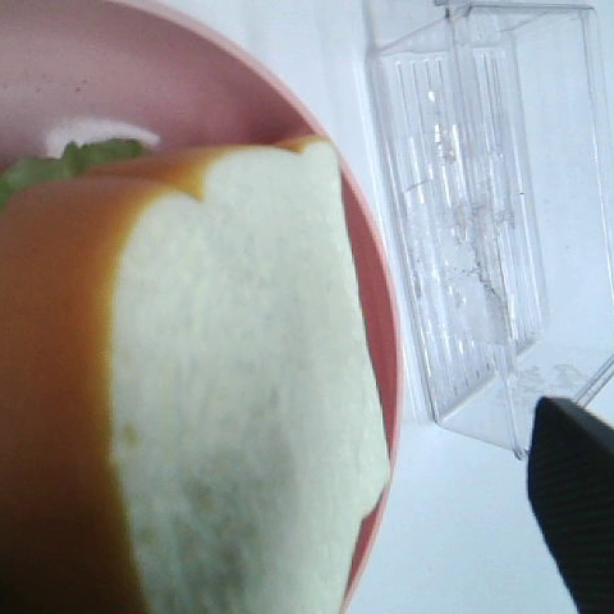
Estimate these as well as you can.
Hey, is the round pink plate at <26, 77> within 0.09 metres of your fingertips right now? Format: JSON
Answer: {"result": false}
